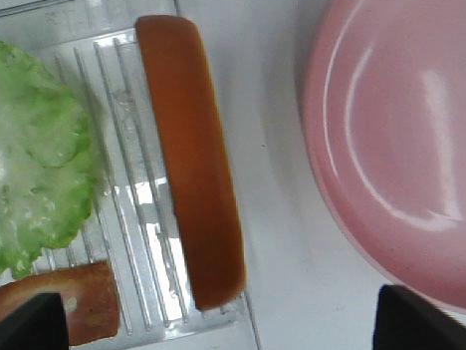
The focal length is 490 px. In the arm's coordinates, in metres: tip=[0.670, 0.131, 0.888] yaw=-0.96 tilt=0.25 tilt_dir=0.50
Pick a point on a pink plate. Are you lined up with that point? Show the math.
Pink plate: at (422, 87)
Spot straight below the gripper: (213, 287)
Error right in the picture ≈ 0.116 m
Error up in the picture ≈ 0.074 m
Picture right, in the arm's axes = (cos(yaw), sin(yaw)) = (cos(-0.96), sin(-0.96)) = (0.574, -0.819)
Picture up, in the arm's axes = (-sin(yaw), cos(yaw)) = (0.819, 0.574)
Move = error right · picture right + error up · picture up = 0.116 · (0.574, -0.819) + 0.074 · (0.819, 0.574) = (0.127, -0.053) m
Goal = tip + move = (0.670, 0.131) + (0.127, -0.053) = (0.797, 0.078) m
Length of the move = √(0.127² + (-0.053)²) = 0.138 m
Lined up (within 0.02 m)? 0.138 ≥ 0.02, so no
